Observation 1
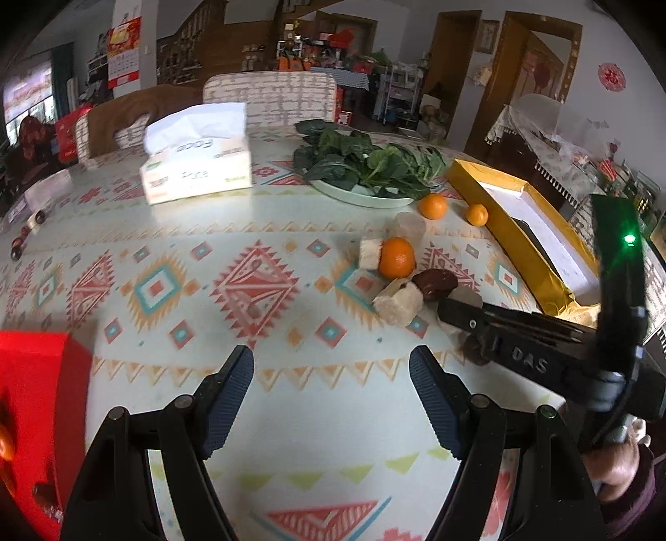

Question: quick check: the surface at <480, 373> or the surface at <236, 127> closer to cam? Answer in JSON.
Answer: {"estimate": "surface at <480, 373>"}

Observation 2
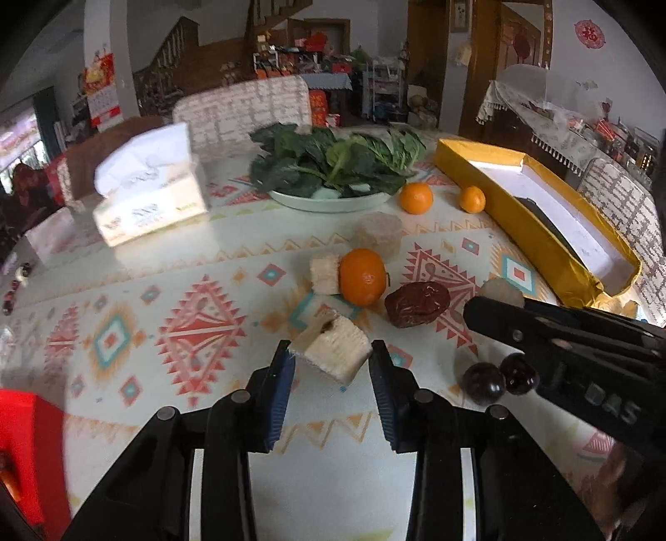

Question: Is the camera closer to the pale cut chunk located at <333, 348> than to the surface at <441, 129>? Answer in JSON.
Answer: {"estimate": true}

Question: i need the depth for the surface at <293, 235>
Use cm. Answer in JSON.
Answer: {"estimate_cm": 23}

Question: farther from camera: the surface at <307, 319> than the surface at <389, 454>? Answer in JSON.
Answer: {"estimate": true}

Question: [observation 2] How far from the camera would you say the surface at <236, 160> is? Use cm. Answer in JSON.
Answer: {"estimate_cm": 37}

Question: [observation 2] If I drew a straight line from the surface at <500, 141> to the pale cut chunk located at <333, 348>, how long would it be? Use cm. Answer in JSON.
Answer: {"estimate_cm": 175}

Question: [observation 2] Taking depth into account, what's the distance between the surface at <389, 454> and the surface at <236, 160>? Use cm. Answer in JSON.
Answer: {"estimate_cm": 43}

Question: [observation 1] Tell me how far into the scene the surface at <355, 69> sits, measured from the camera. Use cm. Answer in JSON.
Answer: {"estimate_cm": 192}

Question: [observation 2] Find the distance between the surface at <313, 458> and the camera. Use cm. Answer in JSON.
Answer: {"estimate_cm": 11}

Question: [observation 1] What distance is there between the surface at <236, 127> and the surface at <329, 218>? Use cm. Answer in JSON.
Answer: {"estimate_cm": 16}

